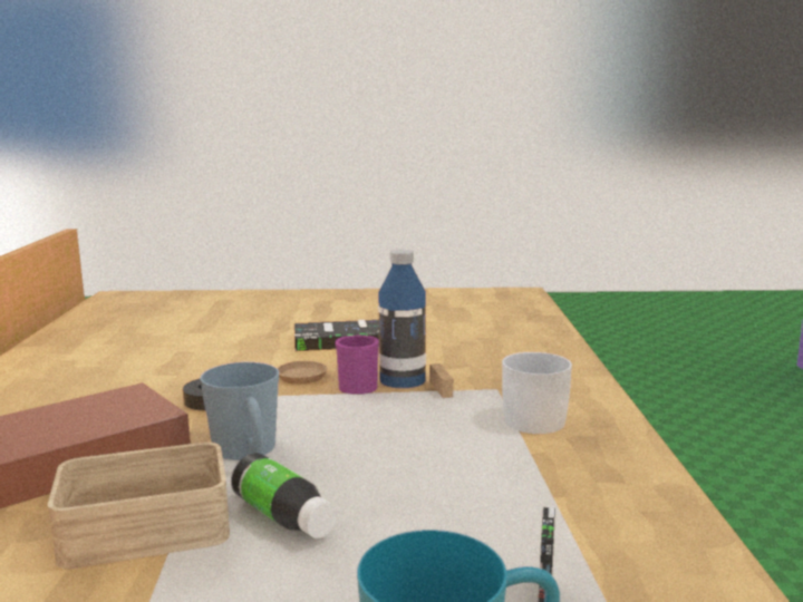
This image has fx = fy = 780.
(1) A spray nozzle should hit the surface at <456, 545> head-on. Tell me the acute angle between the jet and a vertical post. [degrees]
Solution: 87°
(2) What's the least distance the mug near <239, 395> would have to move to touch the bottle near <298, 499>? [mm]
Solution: 34 millimeters
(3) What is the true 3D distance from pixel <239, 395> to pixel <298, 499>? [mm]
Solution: 164 millimeters
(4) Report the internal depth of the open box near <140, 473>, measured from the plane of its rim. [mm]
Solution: 48 millimeters
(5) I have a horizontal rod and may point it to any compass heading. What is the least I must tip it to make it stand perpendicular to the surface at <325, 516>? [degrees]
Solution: 0°
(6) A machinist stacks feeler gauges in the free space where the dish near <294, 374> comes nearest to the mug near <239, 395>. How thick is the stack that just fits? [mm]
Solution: 151 millimeters
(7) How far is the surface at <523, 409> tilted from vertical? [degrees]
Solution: 4°
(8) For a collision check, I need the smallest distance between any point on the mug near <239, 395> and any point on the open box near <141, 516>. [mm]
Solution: 47 millimeters
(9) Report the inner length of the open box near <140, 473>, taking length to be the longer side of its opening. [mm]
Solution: 130 millimeters
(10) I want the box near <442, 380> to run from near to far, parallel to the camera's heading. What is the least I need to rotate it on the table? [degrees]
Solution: 13°
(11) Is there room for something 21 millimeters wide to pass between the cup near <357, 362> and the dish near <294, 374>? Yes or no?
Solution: yes
